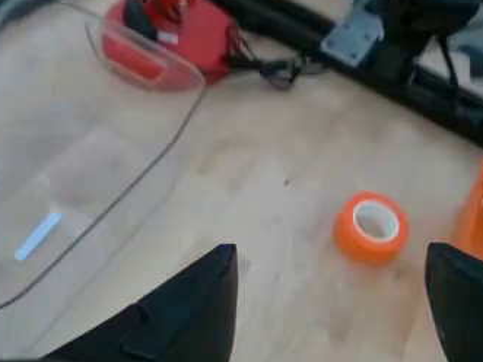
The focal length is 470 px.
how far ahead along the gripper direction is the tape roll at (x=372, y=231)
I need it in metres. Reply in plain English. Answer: Along the tool axis, the tape roll at (x=372, y=231) sits beyond the tool tip by 0.273 m.
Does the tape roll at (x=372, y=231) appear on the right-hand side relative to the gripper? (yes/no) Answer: yes
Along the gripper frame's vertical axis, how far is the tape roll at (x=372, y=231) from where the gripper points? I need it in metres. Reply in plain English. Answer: The gripper's vertical error to the tape roll at (x=372, y=231), expressed in its own frame, is 0.129 m down.
